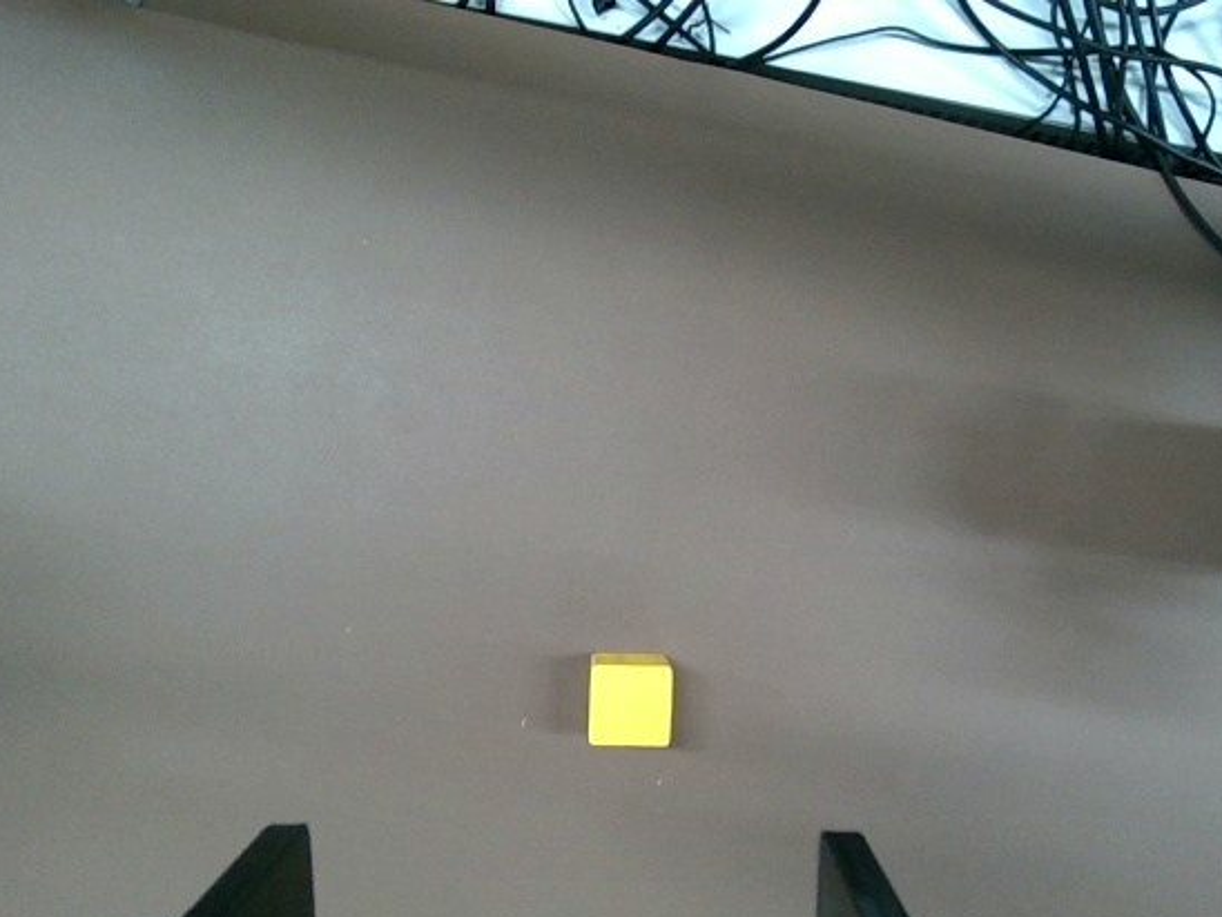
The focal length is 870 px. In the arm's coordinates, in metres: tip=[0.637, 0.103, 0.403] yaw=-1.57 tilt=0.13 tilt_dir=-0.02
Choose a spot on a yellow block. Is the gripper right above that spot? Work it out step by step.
Yellow block: pixel (632, 686)
Going straight down, the gripper lands at: (607, 637)
Gap right in the picture: about 0.015 m
Gap up in the picture: about -0.024 m
Picture right, in the arm's axes = (cos(yaw), sin(yaw)) = (cos(-1.57), sin(-1.57)) = (0.001, -1.000)
Picture up, in the arm's axes = (-sin(yaw), cos(yaw)) = (1.000, 0.001)
Move = gap right * picture right + gap up * picture up = 0.015 * (0.001, -1.000) + (-0.024) * (1.000, 0.001) = (-0.024, -0.015) m
Target = tip + move = (0.637, 0.103) + (-0.024, -0.015) = (0.613, 0.088) m
Length of the move = sqrt((-0.024)^2 + (-0.015)^2) = 0.028 m
Lined up (within 0.02 m)? 0.028 >= 0.02, so no
